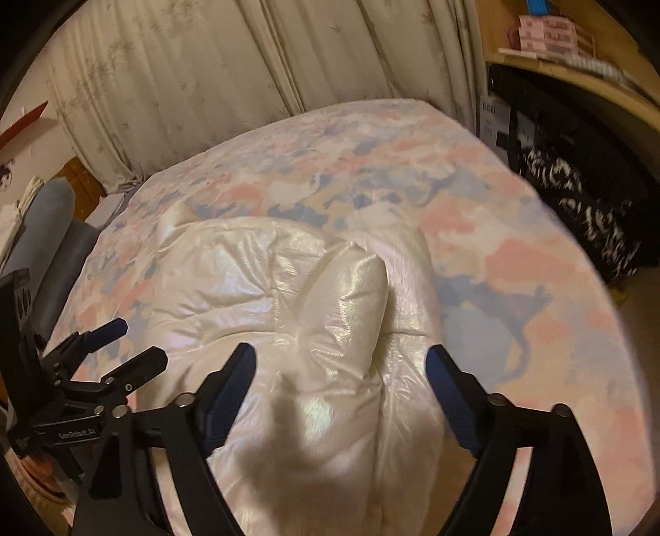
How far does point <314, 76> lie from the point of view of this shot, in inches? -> Point <314, 76> is at a depth of 38.1 in.
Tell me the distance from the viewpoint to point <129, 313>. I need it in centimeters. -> From the viewpoint of this photo, point <129, 313> is 36.7 cm away.
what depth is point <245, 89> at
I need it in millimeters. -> Point <245, 89> lies at roughly 982 mm from the camera.
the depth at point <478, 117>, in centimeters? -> In this image, the depth of point <478, 117> is roughly 100.0 cm.
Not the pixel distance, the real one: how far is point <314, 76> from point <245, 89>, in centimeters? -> The Euclidean distance from point <314, 76> to point <245, 89> measures 36.3 cm.
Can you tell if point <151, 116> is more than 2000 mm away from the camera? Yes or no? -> no
